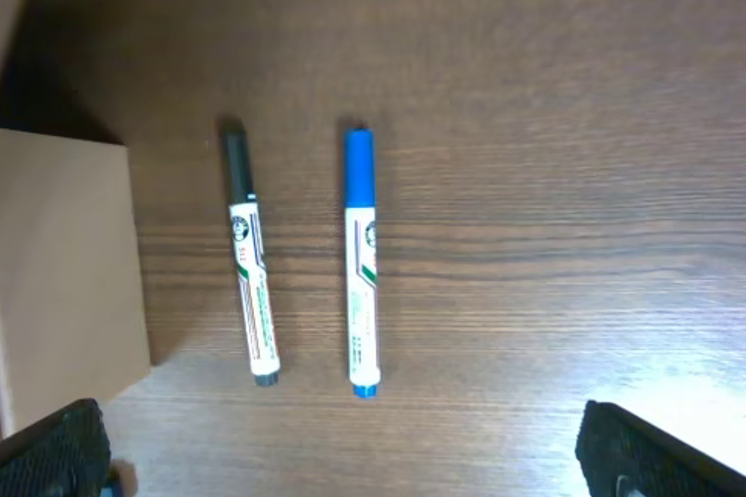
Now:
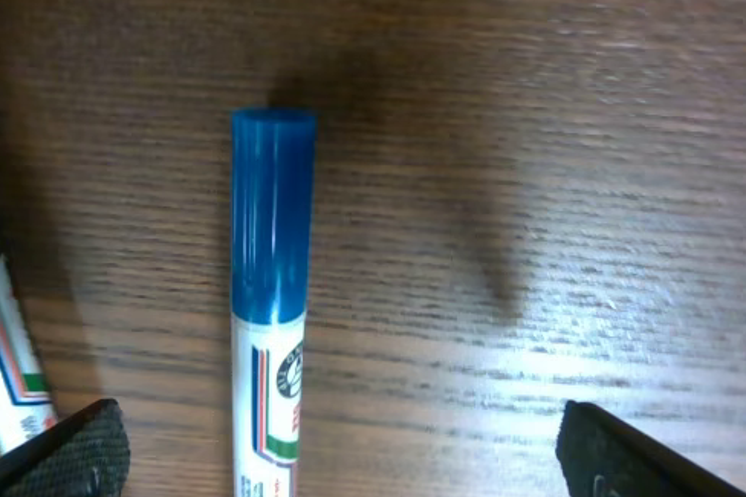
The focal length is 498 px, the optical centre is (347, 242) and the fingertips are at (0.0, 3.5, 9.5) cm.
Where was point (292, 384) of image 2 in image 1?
[371, 240]
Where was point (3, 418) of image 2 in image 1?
[252, 271]
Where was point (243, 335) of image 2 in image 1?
[350, 214]
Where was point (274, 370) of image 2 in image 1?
[363, 231]
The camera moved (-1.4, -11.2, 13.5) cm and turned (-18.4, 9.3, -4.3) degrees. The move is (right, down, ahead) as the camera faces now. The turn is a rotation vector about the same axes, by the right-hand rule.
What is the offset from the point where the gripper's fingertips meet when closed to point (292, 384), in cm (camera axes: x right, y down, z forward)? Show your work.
Same point in image 1: (371, 240)
Lens distortion: small
Corrected for the turn = (371, 240) rotated by (18.4, -9.3, 4.3) degrees = (295, 72)
Parallax in y = 72 - 384 = -312 px
Pixels from centre = 72 - 242 = -170 px
Depth = (focal length × move down - pixels from centre × move ahead) / parallax = (498 × (-11.2) - (-170) × 13.5) / (-312) = (-5577.6 - (-2295)) / (-312) = -3282.6 / (-312) = 10.5 cm
Right of the camera = (x - centre x) × depth / focal length = (292 - 347) × 10.5 / 498 = -1.2 cm
Down from the camera = (y - centre y) × depth / focal length = (384 - 242) × 10.5 / 498 = 3.0 cm
From the fingertips = (right, down, depth) - fingertips = (-1.2, 3.0, 10.5) - (0.0, 3.5, 9.5) = (-1.2, -0.5, 1.0) cm
Between the fingers? maybe
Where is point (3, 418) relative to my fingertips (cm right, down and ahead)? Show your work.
Same point in image 1: (252, 271)
Lens distortion: small
Corrected for the turn = (252, 271) rotated by (18.4, -9.3, 4.3) degrees = (163, 94)
Parallax in y = 94 - 418 = -324 px
Pixels from centre = 94 - 242 = -148 px
Depth = (focal length × move down - pixels from centre × move ahead) / parallax = (498 × (-11.2) - (-148) × 13.5) / (-324) = (-5577.6 - (-1998)) / (-324) = -3579.6 / (-324) = 11.0 cm
Right of the camera = (x - centre x) × depth / focal length = (3 - 347) × 11.0 / 498 = -7.6 cm
Down from the camera = (y - centre y) × depth / focal length = (418 - 242) × 11.0 / 498 = 3.9 cm
From the fingertips = (right, down, depth) - fingertips = (-7.6, 3.9, 11.0) - (0.0, 3.5, 9.5) = (-7.6, 0.4, 1.5) cm
Between the fingers? no
